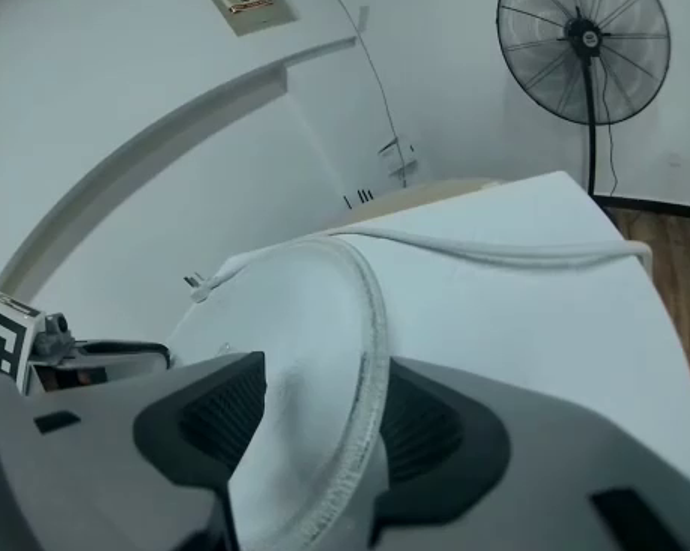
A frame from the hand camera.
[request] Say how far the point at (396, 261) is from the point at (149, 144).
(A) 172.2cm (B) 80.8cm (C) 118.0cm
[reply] C
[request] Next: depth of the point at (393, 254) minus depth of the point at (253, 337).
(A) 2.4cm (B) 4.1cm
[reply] A
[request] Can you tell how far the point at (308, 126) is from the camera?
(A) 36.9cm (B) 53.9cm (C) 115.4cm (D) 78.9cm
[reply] C
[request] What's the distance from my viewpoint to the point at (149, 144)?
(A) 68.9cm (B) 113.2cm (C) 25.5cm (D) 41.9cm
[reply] A
